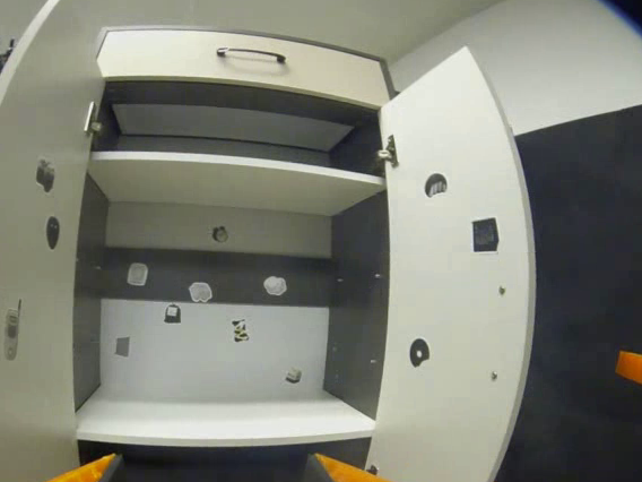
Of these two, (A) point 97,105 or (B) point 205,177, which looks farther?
(B) point 205,177

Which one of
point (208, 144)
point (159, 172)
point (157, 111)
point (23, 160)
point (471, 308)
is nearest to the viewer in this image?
point (23, 160)

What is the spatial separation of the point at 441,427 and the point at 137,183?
0.618 m

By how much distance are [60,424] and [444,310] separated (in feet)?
1.606

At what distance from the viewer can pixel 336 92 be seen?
1.902 feet

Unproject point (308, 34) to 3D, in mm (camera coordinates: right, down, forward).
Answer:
(43, -1551, 2038)

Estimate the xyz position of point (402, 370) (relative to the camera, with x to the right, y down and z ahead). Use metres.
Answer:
(0.124, 0.195, 0.468)

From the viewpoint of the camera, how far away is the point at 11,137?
0.653 feet

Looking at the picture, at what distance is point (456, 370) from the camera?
374mm

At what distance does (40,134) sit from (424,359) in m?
0.521

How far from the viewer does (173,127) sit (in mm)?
672

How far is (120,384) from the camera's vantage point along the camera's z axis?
0.575 meters

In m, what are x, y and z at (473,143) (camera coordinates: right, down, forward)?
(0.193, -0.140, 0.404)

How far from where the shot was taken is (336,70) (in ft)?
1.945

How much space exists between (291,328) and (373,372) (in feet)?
0.780

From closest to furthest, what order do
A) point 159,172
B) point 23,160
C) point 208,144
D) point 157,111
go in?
point 23,160 → point 159,172 → point 157,111 → point 208,144

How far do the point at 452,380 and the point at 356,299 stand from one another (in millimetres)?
308

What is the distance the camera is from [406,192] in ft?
1.755

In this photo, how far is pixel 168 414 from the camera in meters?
0.466

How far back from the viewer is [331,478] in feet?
0.366

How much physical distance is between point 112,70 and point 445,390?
69.4 cm

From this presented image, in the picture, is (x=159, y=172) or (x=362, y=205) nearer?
(x=159, y=172)

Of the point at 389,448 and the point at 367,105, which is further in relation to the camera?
the point at 367,105
